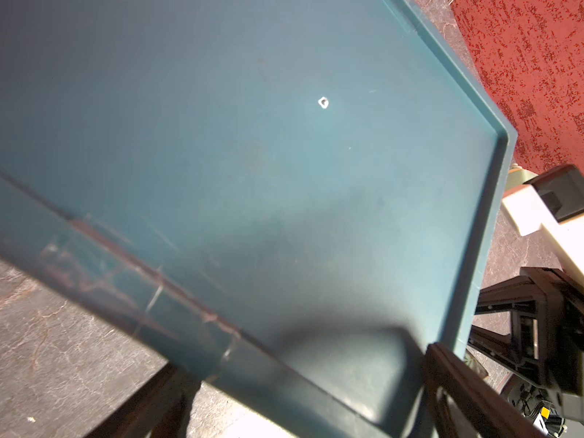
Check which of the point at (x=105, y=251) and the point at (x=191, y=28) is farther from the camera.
point at (x=191, y=28)
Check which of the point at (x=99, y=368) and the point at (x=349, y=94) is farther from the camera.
point at (x=99, y=368)
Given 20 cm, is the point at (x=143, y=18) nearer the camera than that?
Yes
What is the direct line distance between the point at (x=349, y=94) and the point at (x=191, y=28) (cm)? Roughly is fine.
7
